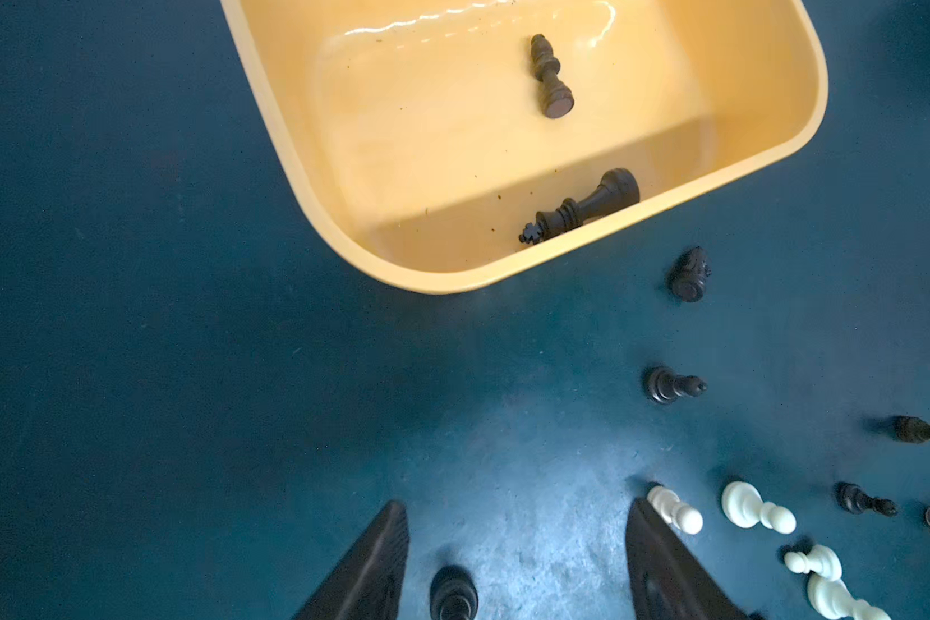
- In 'from the camera, the black pawn at (x=454, y=597) is on the ___ of the small cream pawn at (x=820, y=562)', which option is incorrect, right or left?
= right
- In standard image coordinates, is the x value of the small cream pawn at (x=820, y=562) less than half the image width?
= no
